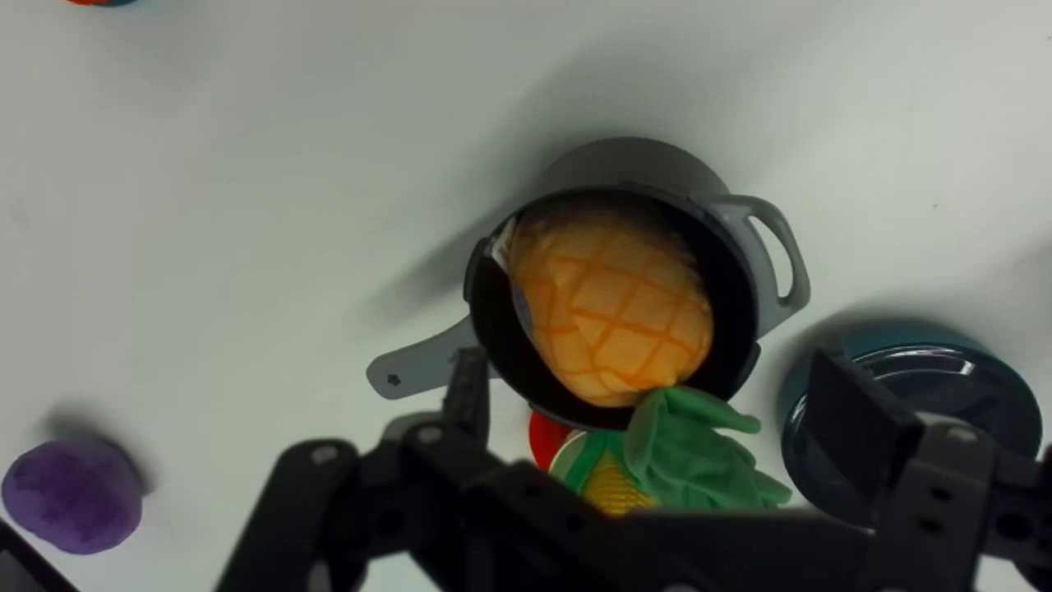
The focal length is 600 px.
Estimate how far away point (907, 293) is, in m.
0.297
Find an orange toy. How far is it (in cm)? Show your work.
Position in the image: (611, 302)
Endpoints: (523, 325), (696, 268)
Size in the image = √((696 − 523)² + (325 − 268)²) = 182 px
True size ≈ 7.4 cm
Depth = focal length × true size ÷ size in the image = 600 × 7.4 ÷ 182 = 24.4 cm
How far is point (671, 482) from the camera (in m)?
0.213
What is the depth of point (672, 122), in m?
0.283
